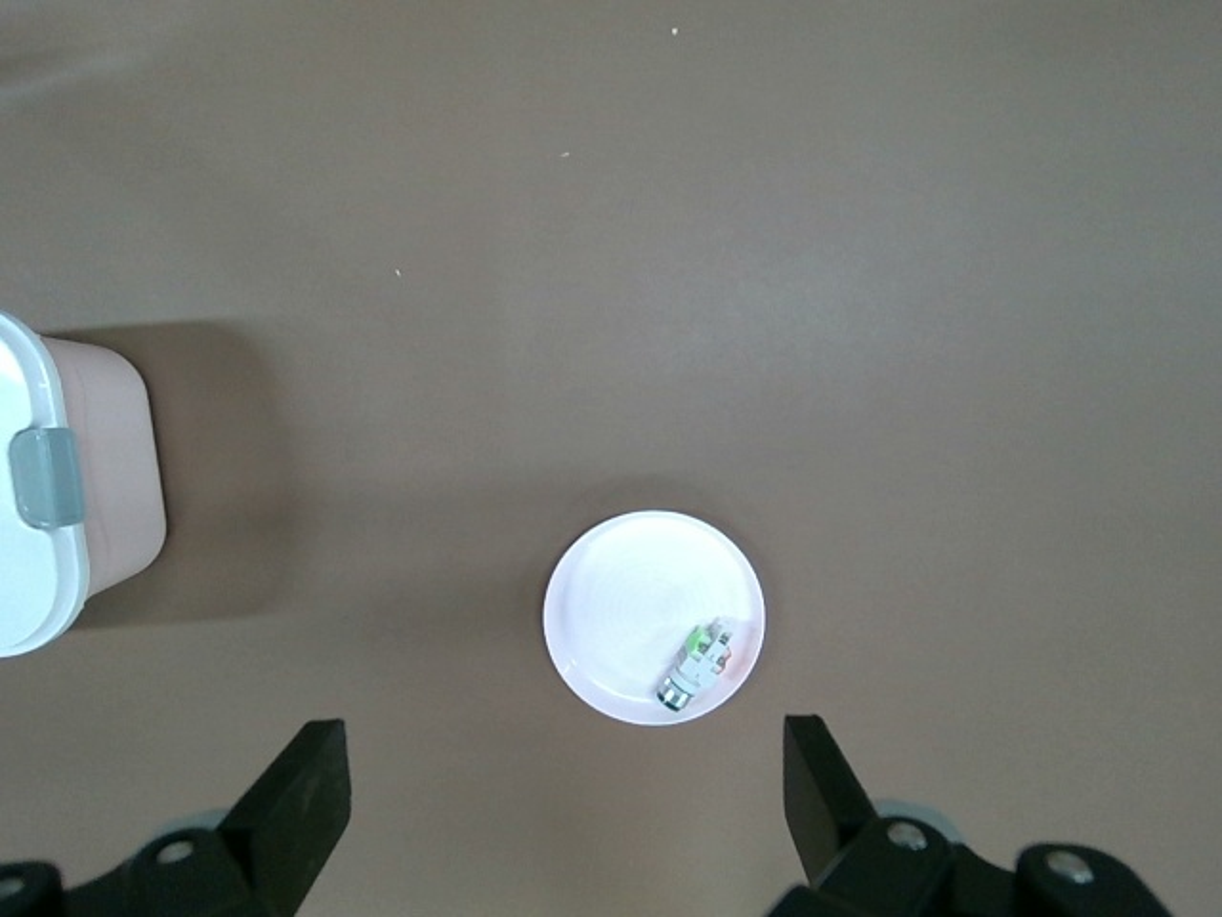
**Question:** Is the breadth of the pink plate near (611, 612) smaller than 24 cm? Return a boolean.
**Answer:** true

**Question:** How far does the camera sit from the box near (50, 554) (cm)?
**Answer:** 47.9 cm

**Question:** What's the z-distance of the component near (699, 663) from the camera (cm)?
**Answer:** 60.6 cm

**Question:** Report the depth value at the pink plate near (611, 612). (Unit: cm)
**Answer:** 62.9 cm

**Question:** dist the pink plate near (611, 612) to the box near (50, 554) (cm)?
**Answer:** 40.2 cm

